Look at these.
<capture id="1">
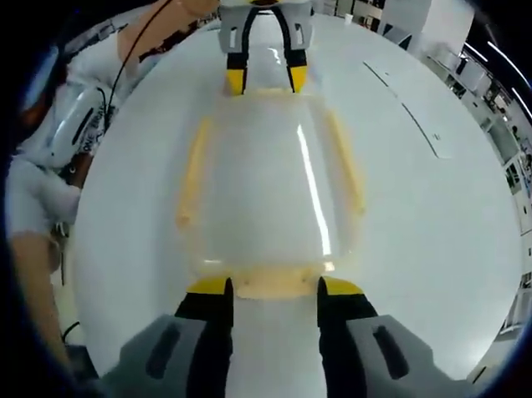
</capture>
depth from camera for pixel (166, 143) 7.4 in
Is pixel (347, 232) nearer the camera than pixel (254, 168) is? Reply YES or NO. YES
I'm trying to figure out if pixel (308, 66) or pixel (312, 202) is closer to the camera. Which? Pixel (312, 202)
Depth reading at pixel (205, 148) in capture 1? 7.0 in
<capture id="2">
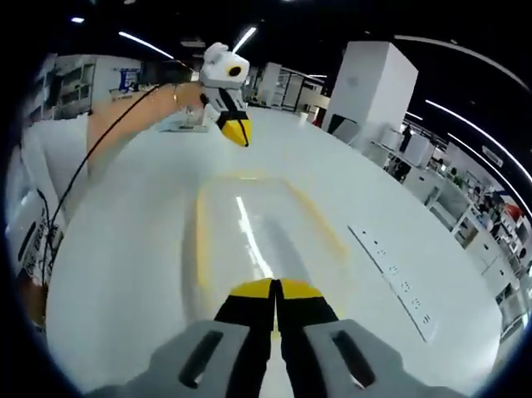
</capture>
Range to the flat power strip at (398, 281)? 9.0 in
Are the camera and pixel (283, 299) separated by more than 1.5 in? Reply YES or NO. YES
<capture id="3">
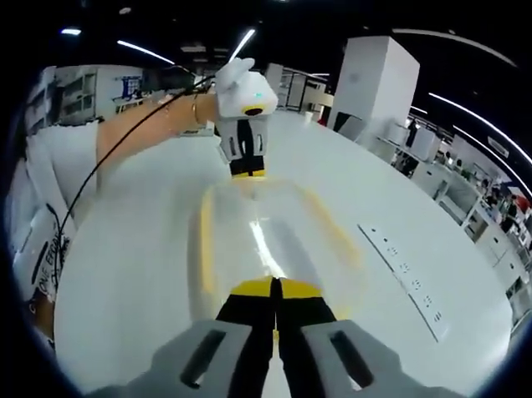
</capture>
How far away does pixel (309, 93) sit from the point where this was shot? 208.4 in
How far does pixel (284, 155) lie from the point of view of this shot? 22.4 in
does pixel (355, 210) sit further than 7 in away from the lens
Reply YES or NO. YES
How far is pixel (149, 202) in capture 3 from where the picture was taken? 11.3 in
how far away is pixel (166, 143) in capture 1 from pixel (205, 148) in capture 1 2.4 in
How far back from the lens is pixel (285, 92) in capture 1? 8.4 in
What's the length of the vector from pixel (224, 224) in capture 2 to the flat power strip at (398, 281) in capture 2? 13.0 in
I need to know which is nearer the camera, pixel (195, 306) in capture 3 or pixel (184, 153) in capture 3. Pixel (195, 306) in capture 3
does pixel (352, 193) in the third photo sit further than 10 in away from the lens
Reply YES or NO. YES
